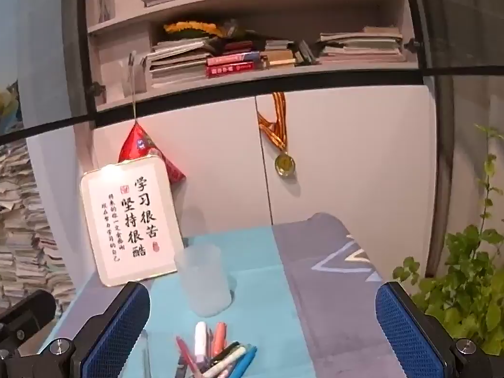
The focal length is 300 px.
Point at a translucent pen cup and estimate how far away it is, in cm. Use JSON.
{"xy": [200, 268], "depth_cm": 40.5}
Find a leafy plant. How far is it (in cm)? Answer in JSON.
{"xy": [494, 303], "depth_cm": 46.7}
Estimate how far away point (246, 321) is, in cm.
41.5
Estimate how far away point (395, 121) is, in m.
0.782
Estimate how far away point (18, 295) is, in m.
1.094
